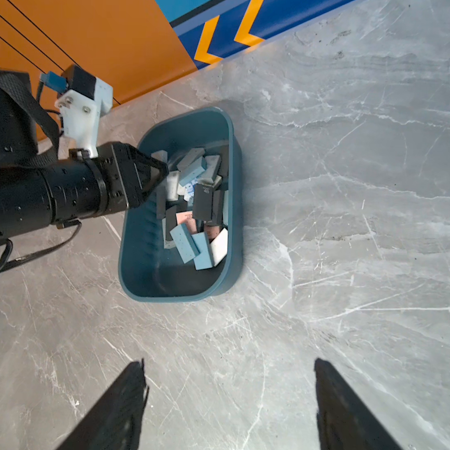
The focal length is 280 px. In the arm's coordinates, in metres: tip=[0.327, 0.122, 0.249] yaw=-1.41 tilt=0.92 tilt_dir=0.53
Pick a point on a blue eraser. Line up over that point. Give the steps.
Blue eraser: pixel (187, 248)
Going straight down, the gripper lands at: (324, 349)
Offset right in the picture ~ -0.149 m
Offset up in the picture ~ 0.109 m
Picture right, in the arm's axes = (cos(yaw), sin(yaw)) = (cos(-1.41), sin(-1.41)) = (0.160, -0.987)
Picture up, in the arm's axes = (-sin(yaw), cos(yaw)) = (0.987, 0.160)
Move = offset right * picture right + offset up * picture up = -0.149 * (0.160, -0.987) + 0.109 * (0.987, 0.160) = (0.084, 0.165) m
Goal = tip + move = (0.327, 0.122) + (0.084, 0.165) = (0.411, 0.287) m
Distance to move = sqrt(0.084**2 + 0.165**2) = 0.185 m
Lined up to begin with (within 0.02 m)? 0.185 >= 0.02, so no
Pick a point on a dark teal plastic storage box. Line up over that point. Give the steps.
Dark teal plastic storage box: pixel (157, 278)
Going straight down, the gripper lands at: (324, 349)
Offset right in the picture ~ -0.223 m
Offset up in the picture ~ 0.083 m
Picture right, in the arm's axes = (cos(yaw), sin(yaw)) = (cos(-1.41), sin(-1.41)) = (0.160, -0.987)
Picture up, in the arm's axes = (-sin(yaw), cos(yaw)) = (0.987, 0.160)
Move = offset right * picture right + offset up * picture up = -0.223 * (0.160, -0.987) + 0.083 * (0.987, 0.160) = (0.046, 0.233) m
Goal = tip + move = (0.327, 0.122) + (0.046, 0.233) = (0.373, 0.355) m
Distance to move = sqrt(0.046**2 + 0.233**2) = 0.237 m
Lined up to begin with (within 0.02 m)? 0.237 >= 0.02, so no
